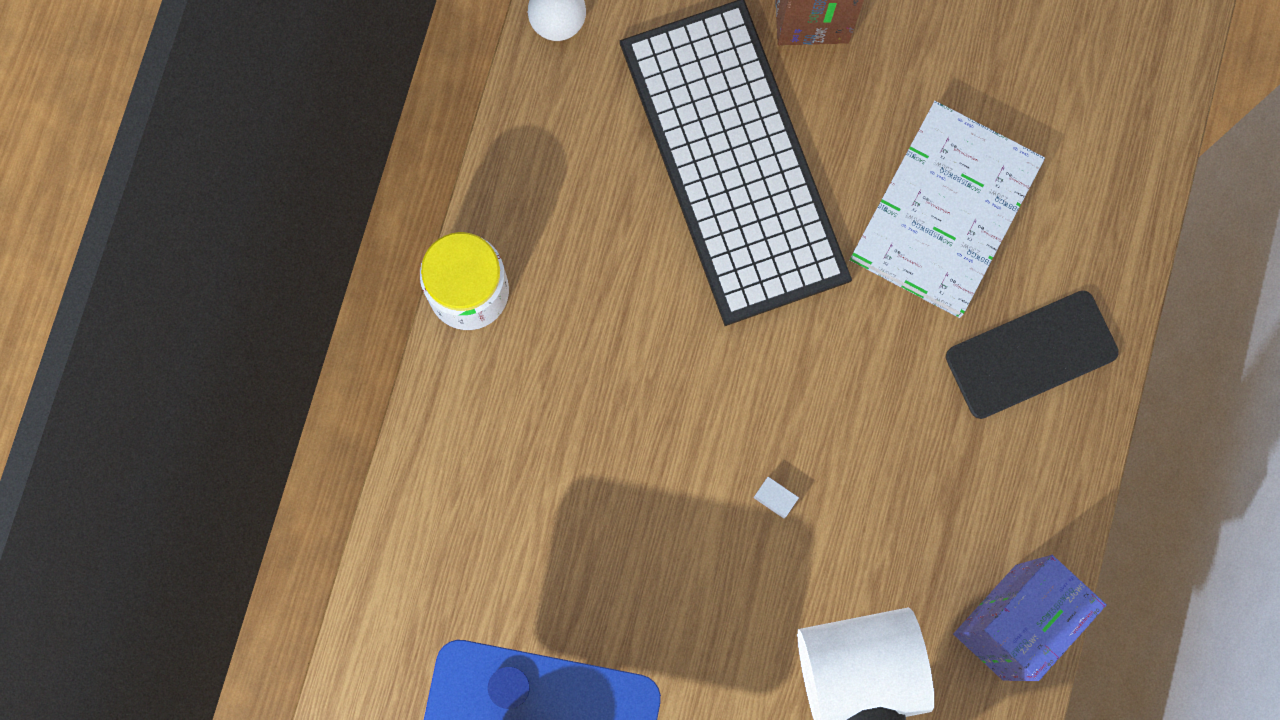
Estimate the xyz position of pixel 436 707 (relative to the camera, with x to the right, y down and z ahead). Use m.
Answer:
(-0.171, 0.293, 1.594)

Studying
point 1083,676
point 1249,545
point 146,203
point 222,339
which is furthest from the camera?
point 1083,676

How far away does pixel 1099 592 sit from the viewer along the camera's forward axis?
231.1 centimetres

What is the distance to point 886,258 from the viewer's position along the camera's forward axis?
5.944 ft

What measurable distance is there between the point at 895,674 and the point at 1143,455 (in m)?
1.146

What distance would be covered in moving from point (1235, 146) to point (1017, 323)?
595 millimetres

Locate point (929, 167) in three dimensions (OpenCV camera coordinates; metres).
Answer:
(0.279, -0.186, 1.827)

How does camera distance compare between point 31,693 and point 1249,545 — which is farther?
point 1249,545

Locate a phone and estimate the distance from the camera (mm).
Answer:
[1031,354], 1812 mm

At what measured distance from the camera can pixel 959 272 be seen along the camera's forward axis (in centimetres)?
181.0

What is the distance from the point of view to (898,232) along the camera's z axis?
5.958ft

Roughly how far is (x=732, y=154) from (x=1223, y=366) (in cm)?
60.9

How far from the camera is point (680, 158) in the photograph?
1.832 metres

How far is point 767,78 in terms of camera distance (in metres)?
1.849

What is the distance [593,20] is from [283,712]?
3.385ft

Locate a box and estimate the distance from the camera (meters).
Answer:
(1030, 619), 1.623 meters

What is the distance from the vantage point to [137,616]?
1908 mm

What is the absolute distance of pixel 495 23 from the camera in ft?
8.391

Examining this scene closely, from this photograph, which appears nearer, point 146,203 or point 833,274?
point 146,203
